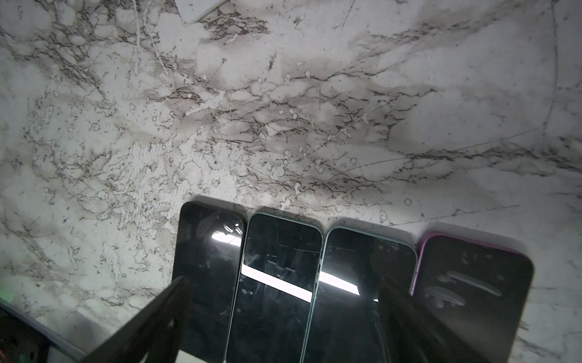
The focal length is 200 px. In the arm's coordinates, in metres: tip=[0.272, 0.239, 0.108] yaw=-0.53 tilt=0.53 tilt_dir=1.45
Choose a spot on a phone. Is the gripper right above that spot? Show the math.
Phone: at (282, 251)
Spot straight below the gripper: (302, 236)
Gap right in the picture ≈ -0.019 m
Gap up in the picture ≈ -0.013 m
Picture right, in the arm's axes = (cos(yaw), sin(yaw)) = (cos(-0.53), sin(-0.53)) = (0.863, -0.506)
Picture up, in the arm's axes = (-sin(yaw), cos(yaw)) = (0.506, 0.863)
Move = gap right × picture right + gap up × picture up = -0.019 × (0.863, -0.506) + (-0.013) × (0.506, 0.863) = (-0.023, -0.002) m
New position = tip + move = (0.272, 0.239) + (-0.023, -0.002) = (0.249, 0.237) m
Distance to move = √((-0.023)² + (-0.002)²) = 0.023 m
Lined up (within 0.02 m)? 0.023 ≥ 0.02, so no
